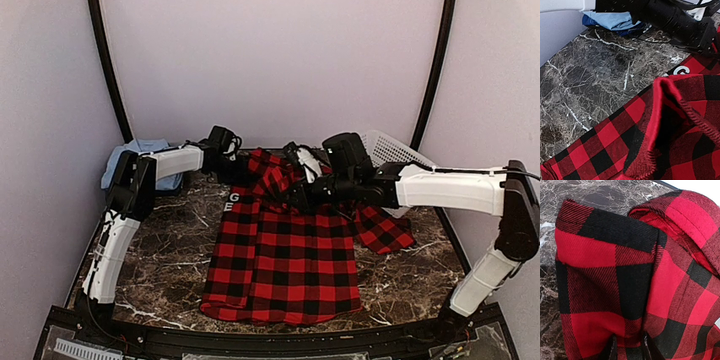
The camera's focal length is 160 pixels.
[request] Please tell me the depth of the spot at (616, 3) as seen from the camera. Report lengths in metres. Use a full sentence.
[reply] Relative to the camera, the spot at (616, 3) sits at a depth of 0.205 metres.
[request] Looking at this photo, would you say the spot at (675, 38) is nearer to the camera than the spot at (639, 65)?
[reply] yes
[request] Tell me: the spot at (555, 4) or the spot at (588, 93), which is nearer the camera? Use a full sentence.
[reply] Comparing the spot at (555, 4) with the spot at (588, 93), the nearer to the camera is the spot at (555, 4).
